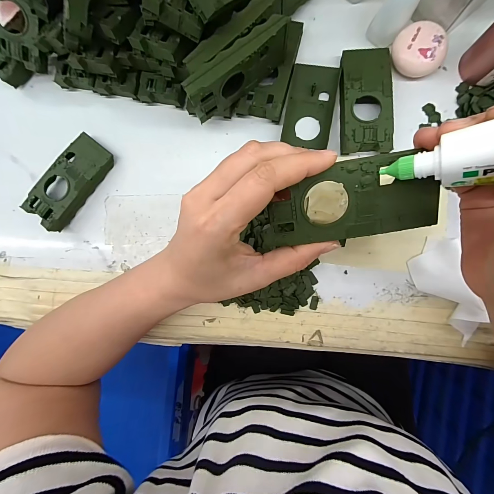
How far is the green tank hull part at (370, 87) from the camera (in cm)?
25.8
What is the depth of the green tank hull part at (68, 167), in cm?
28.6
